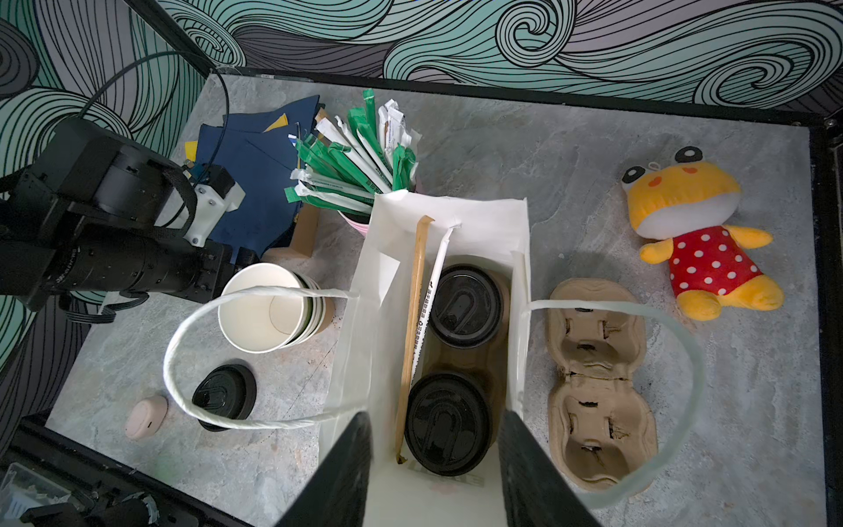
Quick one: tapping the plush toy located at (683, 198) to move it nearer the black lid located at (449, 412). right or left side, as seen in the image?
right
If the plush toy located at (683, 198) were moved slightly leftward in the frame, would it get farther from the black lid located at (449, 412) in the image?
no
